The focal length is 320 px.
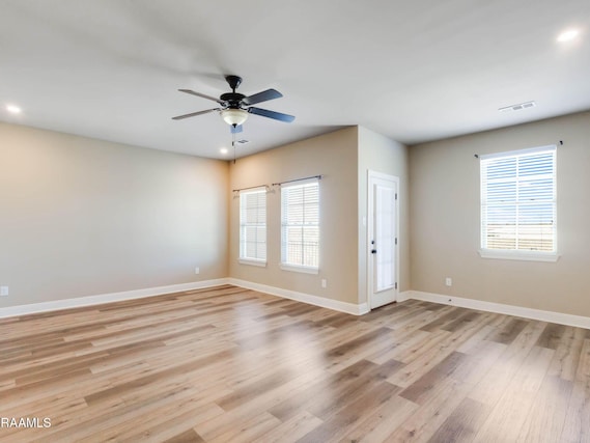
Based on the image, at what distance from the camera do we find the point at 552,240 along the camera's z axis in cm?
437

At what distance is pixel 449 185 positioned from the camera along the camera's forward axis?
17.5 ft

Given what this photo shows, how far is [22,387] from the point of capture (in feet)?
8.27

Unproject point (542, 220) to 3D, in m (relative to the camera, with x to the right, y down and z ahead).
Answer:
(3.44, -0.01, 4.44)

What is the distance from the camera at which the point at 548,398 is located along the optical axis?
2424mm

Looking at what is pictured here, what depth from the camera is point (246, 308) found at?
4.96 meters

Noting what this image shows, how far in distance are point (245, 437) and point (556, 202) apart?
15.7ft

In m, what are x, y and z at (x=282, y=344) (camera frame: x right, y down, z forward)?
(-0.14, 1.35, 3.46)

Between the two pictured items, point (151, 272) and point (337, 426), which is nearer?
point (337, 426)

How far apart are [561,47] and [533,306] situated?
343 centimetres

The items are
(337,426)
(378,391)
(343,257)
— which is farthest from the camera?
(343,257)

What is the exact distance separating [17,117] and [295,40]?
418 centimetres

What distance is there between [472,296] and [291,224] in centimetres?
317

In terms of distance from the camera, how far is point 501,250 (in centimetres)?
481

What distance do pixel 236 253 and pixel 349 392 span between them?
15.7 feet

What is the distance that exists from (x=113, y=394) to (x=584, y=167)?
5.77 meters

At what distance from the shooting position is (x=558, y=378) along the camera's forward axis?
108 inches

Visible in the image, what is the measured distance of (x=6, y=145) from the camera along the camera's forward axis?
14.7 feet

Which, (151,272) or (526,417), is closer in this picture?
(526,417)

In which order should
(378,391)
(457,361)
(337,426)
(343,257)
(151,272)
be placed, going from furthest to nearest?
(151,272), (343,257), (457,361), (378,391), (337,426)

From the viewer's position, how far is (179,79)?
10.4 ft

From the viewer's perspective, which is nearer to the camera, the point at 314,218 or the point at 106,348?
the point at 106,348

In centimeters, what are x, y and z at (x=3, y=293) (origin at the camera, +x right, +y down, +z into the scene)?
(-414, 102, 442)
